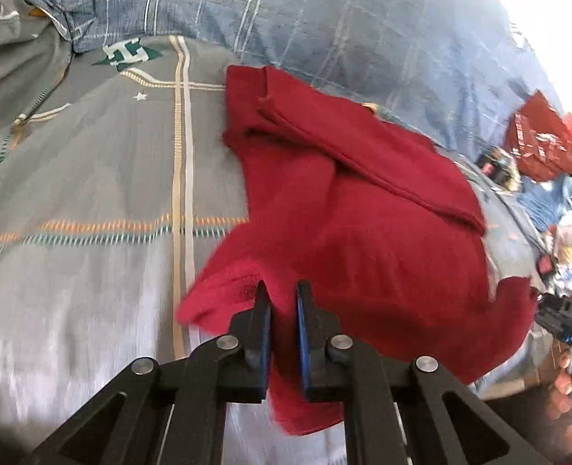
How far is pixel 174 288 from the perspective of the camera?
161 mm

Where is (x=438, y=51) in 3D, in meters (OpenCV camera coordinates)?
(0.311, -0.360, 0.409)

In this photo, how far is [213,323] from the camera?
0.458ft

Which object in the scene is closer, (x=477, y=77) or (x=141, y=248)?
(x=141, y=248)

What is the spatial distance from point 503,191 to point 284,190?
0.634 meters

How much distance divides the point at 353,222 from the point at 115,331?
0.195m

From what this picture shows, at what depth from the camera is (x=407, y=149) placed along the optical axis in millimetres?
338

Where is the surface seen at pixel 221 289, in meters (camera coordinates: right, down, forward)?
(-0.028, 0.025, 0.117)

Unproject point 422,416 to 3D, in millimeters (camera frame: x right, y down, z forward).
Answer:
(34, 46, 51)

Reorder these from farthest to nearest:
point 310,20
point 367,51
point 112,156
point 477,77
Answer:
point 477,77 → point 367,51 → point 310,20 → point 112,156

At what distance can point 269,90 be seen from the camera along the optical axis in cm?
23.1

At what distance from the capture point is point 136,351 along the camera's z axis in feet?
0.436

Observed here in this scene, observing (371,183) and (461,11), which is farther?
(461,11)

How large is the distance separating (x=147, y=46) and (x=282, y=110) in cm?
23.9

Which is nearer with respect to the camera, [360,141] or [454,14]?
[360,141]

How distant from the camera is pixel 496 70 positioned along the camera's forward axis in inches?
18.00

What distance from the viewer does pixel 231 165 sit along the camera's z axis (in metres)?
0.231

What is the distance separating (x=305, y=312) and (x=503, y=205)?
674mm

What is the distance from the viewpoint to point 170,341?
14.5 cm

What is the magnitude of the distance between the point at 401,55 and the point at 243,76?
0.333 metres

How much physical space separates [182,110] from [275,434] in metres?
0.290

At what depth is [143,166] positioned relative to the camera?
0.194m

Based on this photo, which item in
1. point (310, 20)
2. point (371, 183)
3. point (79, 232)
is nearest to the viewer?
point (79, 232)
